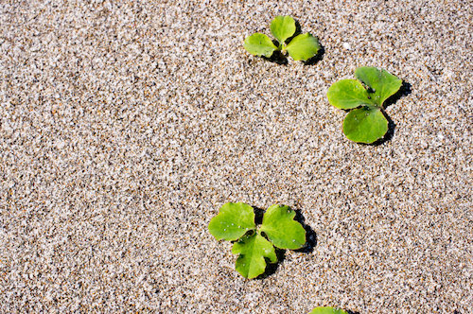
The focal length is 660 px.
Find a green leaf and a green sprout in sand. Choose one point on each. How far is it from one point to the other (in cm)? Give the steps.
Green leaf: pixel (232, 221), depth: about 41.8 cm
Green sprout in sand: pixel (256, 235), depth: about 42.1 cm
Offset across the image: about 1.8 cm
Depth offset = 42.1 - 41.8 = 0.3 cm
Total distance = sqrt(offset across the image^2 + depth offset^2) = sqrt(1.8^2 + 0.3^2) = 1.8 cm
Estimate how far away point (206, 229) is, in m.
0.424
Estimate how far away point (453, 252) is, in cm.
41.7
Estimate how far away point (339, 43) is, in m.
0.449
